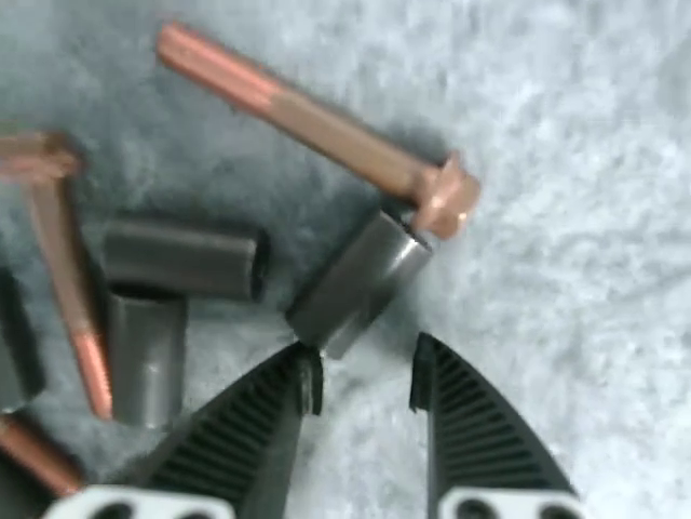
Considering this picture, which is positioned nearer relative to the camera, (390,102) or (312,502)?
(390,102)

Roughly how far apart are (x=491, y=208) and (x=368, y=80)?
4.0 cm

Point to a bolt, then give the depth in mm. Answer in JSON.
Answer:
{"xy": [313, 116], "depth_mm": 103}

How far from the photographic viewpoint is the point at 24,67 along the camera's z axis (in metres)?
0.111

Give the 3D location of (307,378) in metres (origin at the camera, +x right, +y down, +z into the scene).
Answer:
(-0.012, 0.027, 0.112)

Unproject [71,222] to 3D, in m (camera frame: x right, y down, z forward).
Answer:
(-0.067, -0.009, 0.114)

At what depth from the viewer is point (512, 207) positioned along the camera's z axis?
112 mm

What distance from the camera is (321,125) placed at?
103 mm

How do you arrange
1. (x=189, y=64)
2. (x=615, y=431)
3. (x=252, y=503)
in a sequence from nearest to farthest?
1. (x=252, y=503)
2. (x=189, y=64)
3. (x=615, y=431)

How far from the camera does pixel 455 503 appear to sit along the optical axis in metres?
0.074

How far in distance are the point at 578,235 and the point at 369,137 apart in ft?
0.175

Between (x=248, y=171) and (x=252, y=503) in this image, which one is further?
(x=248, y=171)

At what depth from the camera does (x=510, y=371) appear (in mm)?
123

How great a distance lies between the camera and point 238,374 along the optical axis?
0.423 feet

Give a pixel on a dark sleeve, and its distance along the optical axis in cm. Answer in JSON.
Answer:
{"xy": [357, 282], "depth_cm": 10.6}

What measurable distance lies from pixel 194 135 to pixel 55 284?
0.049 metres

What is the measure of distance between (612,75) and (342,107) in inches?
2.28

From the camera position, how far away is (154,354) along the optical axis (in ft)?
0.380

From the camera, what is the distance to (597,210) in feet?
0.365
